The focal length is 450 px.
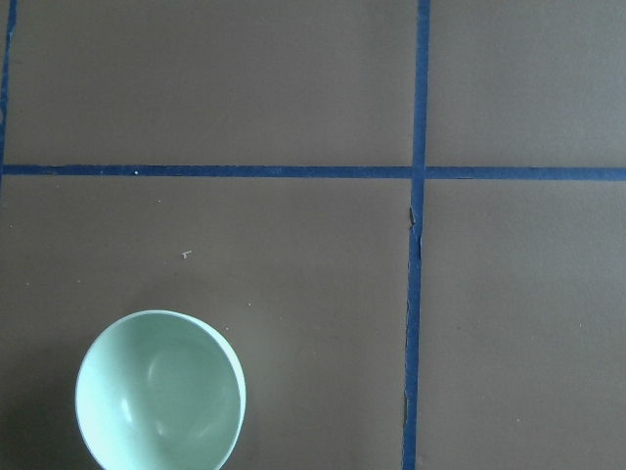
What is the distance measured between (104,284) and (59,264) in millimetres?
50

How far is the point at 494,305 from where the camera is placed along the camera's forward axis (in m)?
0.357

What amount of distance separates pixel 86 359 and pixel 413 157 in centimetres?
30.5

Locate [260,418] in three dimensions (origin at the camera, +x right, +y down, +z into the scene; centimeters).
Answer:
(-4.5, 15.7, 38.4)

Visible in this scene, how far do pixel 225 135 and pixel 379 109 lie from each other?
137 mm

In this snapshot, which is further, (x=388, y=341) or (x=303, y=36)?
(x=303, y=36)

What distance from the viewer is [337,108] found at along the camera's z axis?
388 millimetres

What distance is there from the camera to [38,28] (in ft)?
1.455

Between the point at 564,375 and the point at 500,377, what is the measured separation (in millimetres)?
47

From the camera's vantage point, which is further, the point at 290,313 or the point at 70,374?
the point at 70,374

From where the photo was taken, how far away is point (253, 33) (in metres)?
0.405

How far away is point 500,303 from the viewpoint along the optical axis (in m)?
0.357

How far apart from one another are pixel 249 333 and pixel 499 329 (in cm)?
20.4

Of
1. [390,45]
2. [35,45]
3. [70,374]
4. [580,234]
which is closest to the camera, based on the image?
[580,234]

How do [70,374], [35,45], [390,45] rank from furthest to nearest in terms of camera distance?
[35,45], [70,374], [390,45]

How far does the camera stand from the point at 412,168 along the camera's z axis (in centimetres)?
37.4

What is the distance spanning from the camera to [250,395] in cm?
38.7

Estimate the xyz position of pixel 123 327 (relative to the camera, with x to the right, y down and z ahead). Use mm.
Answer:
(-149, 73, 353)

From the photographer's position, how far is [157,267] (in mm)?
407

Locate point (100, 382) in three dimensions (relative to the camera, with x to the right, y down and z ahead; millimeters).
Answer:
(-171, 119, 360)

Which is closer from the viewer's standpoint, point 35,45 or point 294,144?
point 294,144

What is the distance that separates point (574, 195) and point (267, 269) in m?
0.254

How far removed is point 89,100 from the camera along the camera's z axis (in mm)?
429
